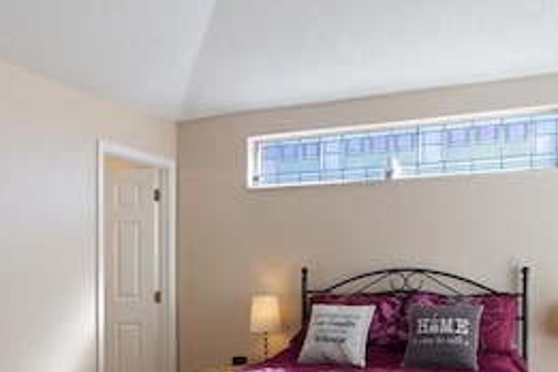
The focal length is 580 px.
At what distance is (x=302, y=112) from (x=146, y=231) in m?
1.57

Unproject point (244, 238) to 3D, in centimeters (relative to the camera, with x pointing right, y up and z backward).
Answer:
(-26, -43, -456)

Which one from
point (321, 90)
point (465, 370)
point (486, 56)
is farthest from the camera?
point (321, 90)

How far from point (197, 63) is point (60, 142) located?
103 cm

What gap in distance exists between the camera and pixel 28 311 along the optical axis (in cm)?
359

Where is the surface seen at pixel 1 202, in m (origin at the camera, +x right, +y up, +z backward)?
(-1.63, -0.12, -3.51)

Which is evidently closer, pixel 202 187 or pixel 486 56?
pixel 486 56

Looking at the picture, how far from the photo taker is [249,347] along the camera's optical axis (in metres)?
4.44

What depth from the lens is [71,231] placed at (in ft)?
12.9

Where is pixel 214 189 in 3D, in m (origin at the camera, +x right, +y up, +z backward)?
(-0.51, -0.05, -4.76)

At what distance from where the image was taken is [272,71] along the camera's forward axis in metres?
3.97

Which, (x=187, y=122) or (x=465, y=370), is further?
(x=187, y=122)

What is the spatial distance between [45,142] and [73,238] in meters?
0.64

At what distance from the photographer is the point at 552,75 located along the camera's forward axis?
3.78 m

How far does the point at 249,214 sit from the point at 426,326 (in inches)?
70.4

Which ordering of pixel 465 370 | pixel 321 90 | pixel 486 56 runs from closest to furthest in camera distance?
pixel 465 370
pixel 486 56
pixel 321 90

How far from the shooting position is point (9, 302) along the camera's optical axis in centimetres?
349

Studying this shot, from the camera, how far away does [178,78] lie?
414 cm

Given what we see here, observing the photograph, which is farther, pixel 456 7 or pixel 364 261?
pixel 364 261

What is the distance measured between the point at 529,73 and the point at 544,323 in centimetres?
159

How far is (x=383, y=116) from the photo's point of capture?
4.26 meters

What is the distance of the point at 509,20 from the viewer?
317cm

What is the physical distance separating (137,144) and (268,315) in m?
1.66
